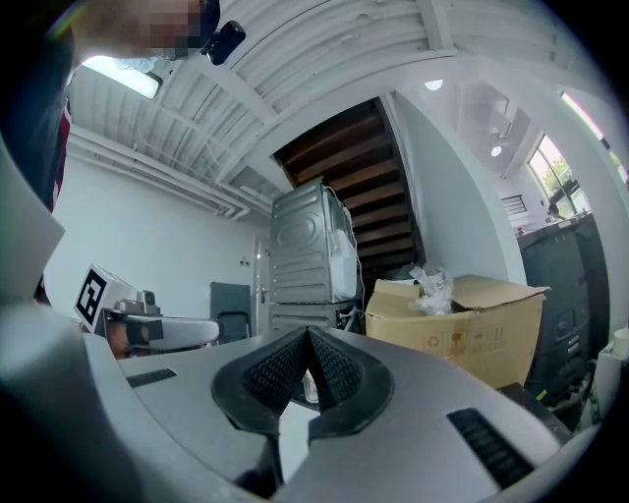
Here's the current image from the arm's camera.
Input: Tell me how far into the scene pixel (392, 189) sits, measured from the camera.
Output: Approximately 1.53 m.
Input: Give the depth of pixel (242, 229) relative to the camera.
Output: Looks like 2.48 m.
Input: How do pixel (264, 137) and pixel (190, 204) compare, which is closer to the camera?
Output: pixel (264, 137)
